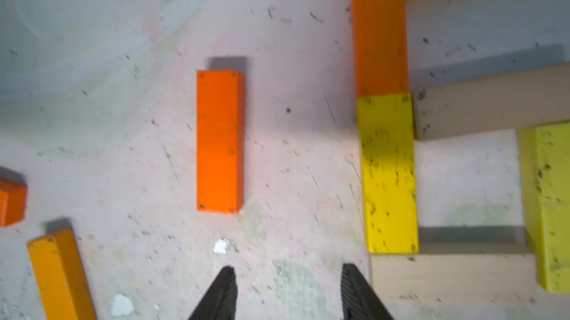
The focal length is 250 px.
[INFO] object width the yellow bar at (384, 111): 0.030 m
[INFO] the yellow bar at (384, 111) overall length: 0.089 m
[INFO] the orange bar at (220, 84) distance from lens: 0.164 m
[INFO] camera range to the yellow bar at (384, 111): 0.149 m
[INFO] width of the orange bar at (220, 84): 0.031 m
